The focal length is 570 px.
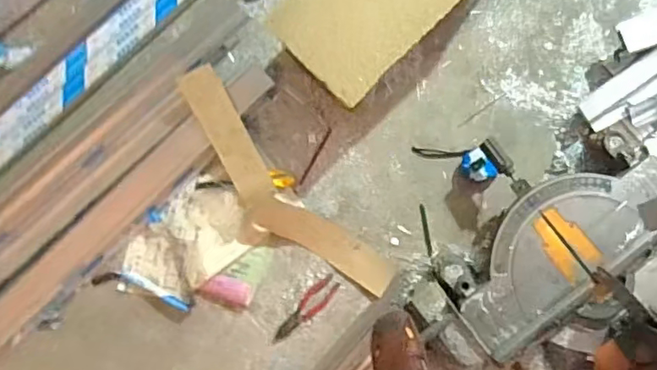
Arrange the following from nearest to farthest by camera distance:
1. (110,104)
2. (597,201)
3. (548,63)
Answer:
(597,201) < (548,63) < (110,104)

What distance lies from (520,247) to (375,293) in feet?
1.108

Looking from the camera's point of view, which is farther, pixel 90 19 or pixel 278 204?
pixel 90 19

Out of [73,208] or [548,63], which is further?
[73,208]

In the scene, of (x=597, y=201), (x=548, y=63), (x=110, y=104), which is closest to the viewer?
(x=597, y=201)

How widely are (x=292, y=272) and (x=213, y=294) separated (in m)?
0.172

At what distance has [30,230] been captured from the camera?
1.336 meters

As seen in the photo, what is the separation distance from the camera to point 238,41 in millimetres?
1315

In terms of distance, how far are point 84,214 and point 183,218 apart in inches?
8.24

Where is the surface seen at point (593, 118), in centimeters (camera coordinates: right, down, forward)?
(56.3, -14.1, 114.4)

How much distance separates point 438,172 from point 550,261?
30.8 centimetres

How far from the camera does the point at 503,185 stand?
3.917ft

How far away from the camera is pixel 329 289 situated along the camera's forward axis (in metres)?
1.271

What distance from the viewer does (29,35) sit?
1.401 meters

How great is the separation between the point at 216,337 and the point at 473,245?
1.896ft

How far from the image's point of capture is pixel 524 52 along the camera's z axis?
1209 mm

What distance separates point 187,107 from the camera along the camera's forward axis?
4.184ft

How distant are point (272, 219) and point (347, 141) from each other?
0.233 meters

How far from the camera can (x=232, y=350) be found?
1.299m

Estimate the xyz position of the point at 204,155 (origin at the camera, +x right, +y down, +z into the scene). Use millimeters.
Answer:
(-260, -70, 1300)

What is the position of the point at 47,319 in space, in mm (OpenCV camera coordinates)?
(-575, 273, 1343)

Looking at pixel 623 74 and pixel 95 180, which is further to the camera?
pixel 95 180

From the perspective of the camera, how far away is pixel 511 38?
3.974 ft
